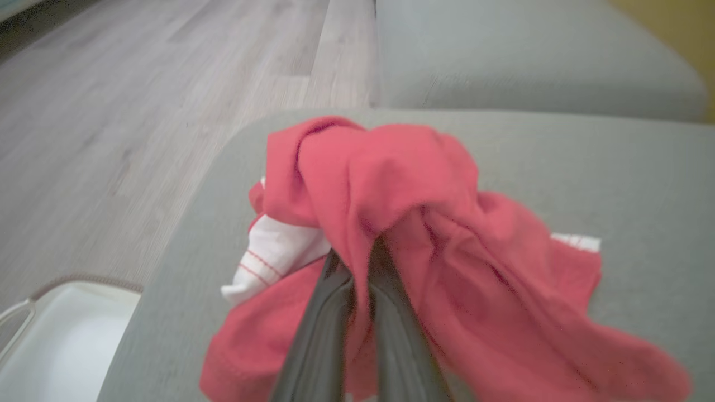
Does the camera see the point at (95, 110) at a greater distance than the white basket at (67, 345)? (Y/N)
Y

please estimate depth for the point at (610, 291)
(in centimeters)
17.2cm

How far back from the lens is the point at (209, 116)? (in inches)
35.3in

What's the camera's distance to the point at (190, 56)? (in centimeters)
114.8cm

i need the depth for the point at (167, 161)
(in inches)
30.4in

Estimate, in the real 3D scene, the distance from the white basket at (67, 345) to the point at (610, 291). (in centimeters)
68.7cm

